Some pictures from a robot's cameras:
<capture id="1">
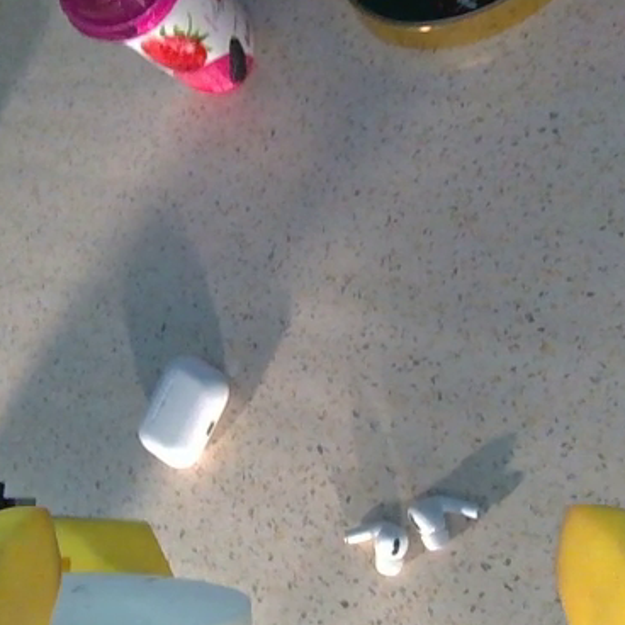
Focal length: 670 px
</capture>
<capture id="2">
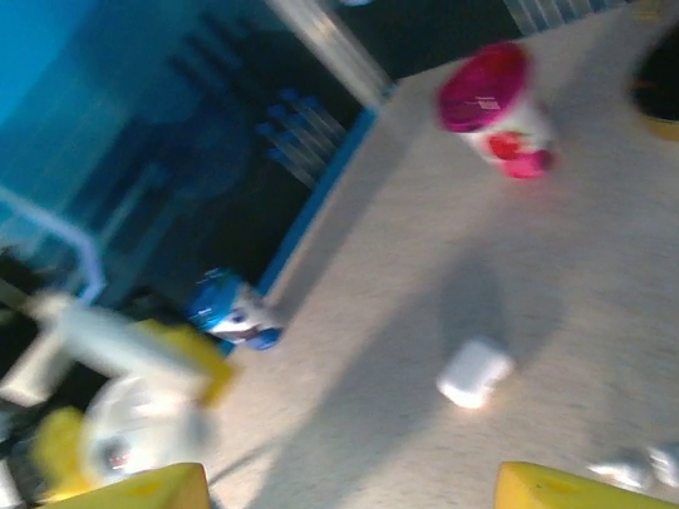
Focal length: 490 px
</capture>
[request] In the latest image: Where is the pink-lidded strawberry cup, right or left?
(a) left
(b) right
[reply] (b)
